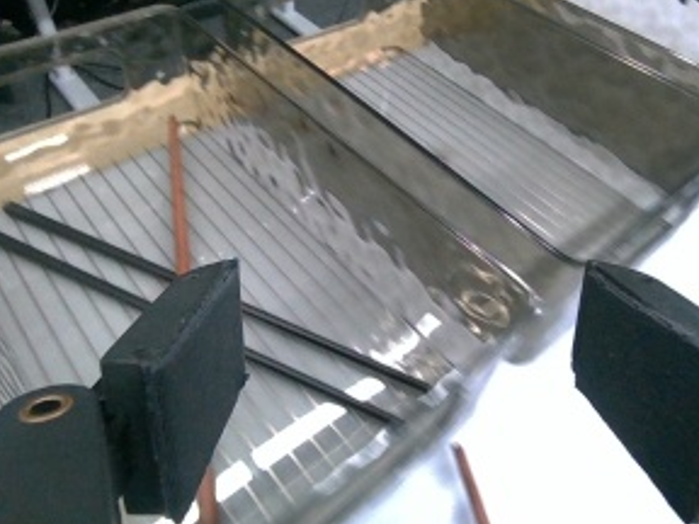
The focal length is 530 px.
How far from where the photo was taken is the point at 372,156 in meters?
0.248

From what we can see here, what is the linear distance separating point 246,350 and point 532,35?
264 millimetres

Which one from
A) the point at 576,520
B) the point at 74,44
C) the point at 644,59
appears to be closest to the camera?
the point at 576,520

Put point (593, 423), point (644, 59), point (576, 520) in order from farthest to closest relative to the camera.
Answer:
point (644, 59)
point (593, 423)
point (576, 520)

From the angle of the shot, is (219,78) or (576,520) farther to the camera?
(219,78)

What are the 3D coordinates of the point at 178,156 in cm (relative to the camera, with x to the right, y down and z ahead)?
(-10.2, -6.3, 31.8)

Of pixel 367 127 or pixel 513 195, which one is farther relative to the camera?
pixel 513 195

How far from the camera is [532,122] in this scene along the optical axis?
35.8cm

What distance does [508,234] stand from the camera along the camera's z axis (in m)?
0.200

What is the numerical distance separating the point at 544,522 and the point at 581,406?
5.6cm

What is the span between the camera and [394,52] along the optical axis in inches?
16.26

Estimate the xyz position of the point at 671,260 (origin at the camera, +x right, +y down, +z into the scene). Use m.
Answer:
(0.183, -0.001, 0.293)

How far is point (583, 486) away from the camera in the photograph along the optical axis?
21.2 centimetres

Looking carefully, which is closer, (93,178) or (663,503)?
(663,503)

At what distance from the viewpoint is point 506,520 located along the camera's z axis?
20.3 cm

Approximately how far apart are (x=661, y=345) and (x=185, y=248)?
0.780 ft

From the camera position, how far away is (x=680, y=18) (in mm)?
407

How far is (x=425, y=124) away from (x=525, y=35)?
0.276 ft

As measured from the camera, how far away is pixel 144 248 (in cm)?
27.6

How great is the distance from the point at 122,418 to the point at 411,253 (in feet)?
0.556

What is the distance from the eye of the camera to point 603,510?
0.677ft

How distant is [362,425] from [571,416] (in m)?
0.094

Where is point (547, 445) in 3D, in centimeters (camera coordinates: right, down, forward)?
(8.5, 7.8, 22.2)
